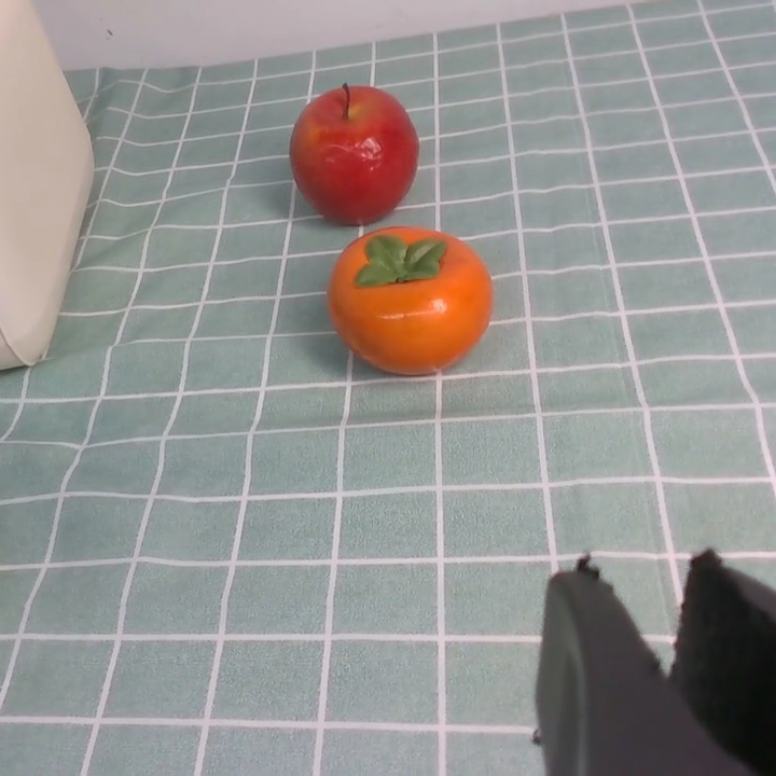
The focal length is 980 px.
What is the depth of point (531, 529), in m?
0.44
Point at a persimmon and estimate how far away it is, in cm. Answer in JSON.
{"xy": [412, 276], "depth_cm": 48.7}
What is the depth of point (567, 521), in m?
0.44
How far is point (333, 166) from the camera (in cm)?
58.5
